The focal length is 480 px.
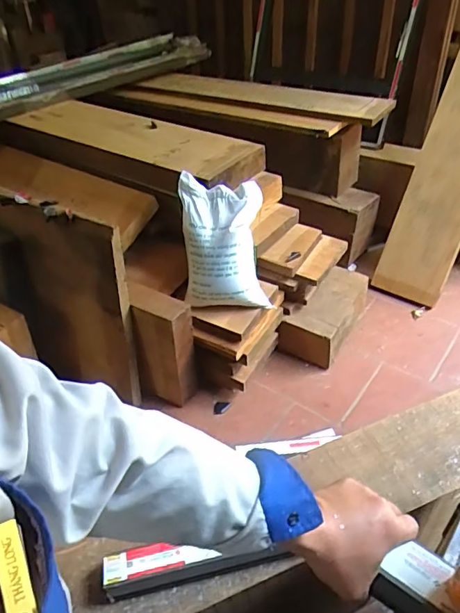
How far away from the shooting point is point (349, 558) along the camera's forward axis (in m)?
0.485

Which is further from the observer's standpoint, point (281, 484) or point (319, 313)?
point (319, 313)

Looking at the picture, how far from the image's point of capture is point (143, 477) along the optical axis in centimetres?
37.8

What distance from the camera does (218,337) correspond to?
1.712m

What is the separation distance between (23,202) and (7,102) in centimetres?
120.5

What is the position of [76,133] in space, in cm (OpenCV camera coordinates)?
(-67.8, -76.0, 209.7)

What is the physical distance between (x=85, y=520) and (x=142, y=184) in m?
1.829

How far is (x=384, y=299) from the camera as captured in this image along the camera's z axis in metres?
2.342

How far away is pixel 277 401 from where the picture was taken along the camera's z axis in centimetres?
196.7

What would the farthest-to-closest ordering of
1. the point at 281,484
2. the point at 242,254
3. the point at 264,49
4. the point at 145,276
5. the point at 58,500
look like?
the point at 264,49
the point at 145,276
the point at 242,254
the point at 281,484
the point at 58,500

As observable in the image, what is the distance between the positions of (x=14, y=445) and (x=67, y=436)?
0.049m

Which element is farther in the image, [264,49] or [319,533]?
[264,49]

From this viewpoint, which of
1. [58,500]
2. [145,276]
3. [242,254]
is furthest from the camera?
[145,276]

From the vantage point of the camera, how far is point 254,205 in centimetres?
164.5

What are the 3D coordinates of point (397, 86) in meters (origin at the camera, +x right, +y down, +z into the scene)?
(0.889, -1.170, 2.532)

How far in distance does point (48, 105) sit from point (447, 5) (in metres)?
2.016

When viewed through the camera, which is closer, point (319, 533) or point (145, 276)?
point (319, 533)

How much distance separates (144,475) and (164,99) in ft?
8.719

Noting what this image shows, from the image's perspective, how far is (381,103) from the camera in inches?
84.71

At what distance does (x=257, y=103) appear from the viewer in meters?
2.296

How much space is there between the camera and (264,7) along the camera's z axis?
252.2 centimetres

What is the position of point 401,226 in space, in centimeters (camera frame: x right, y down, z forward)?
(81.5, -37.9, 226.5)

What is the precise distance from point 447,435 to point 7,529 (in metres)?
1.034
